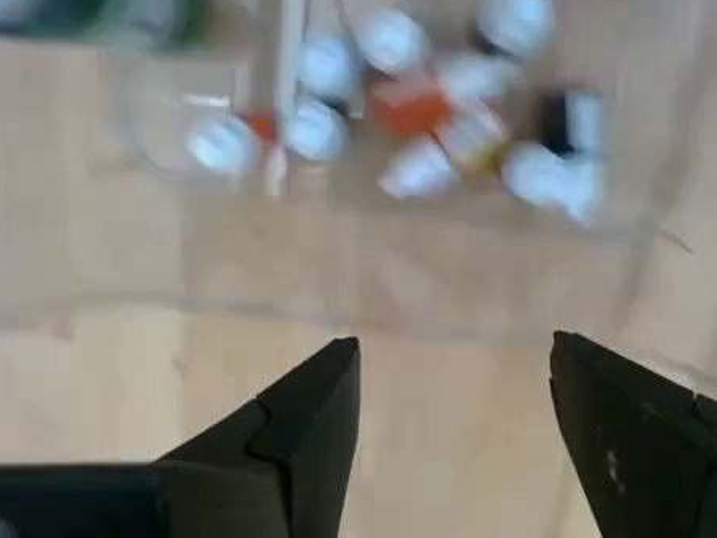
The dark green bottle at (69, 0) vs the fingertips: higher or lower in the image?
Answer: Higher
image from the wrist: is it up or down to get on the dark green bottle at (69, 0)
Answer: Up
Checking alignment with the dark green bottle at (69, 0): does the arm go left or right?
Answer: Left
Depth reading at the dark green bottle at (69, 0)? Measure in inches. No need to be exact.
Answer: 5 inches
